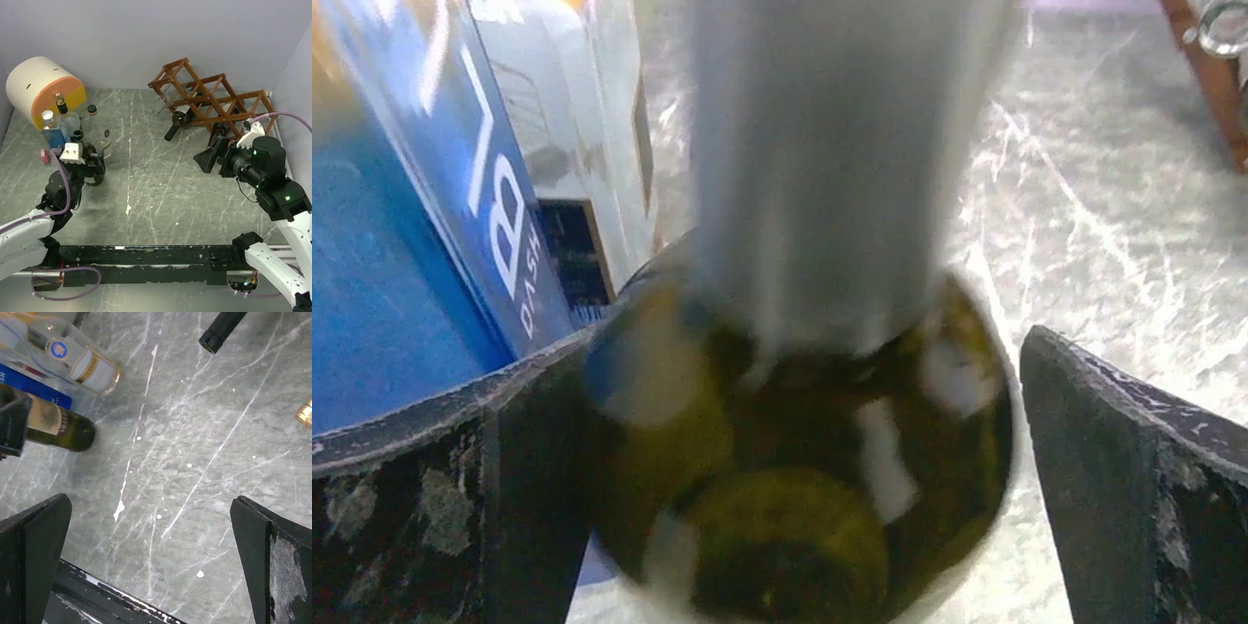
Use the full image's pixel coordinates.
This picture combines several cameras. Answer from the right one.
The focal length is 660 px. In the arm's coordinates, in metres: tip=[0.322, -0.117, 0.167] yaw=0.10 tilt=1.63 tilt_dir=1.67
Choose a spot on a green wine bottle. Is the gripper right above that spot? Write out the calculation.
Green wine bottle: pixel (816, 471)
Where the gripper would land: (783, 566)
Gap right in the image: about -0.003 m
Gap up in the image: about -0.047 m (measured in the arm's xy plane; from this camera angle, the point appears above the landing spot)
Image right, in the arm's axes = (cos(yaw), sin(yaw)) = (cos(0.10), sin(0.10)) = (0.995, 0.100)
Image up, in the arm's axes = (-sin(yaw), cos(yaw)) = (-0.100, 0.995)
Move = gap right * image right + gap up * image up = -0.003 * (0.995, 0.100) + (-0.047) * (-0.100, 0.995) = (0.002, -0.047) m
Goal = tip + move = (0.322, -0.117) + (0.002, -0.047) = (0.324, -0.164) m
Length of the move = sqrt(0.002^2 + (-0.047)^2) = 0.047 m
Lined up (within 0.02 m)? 0.047 >= 0.02, so no
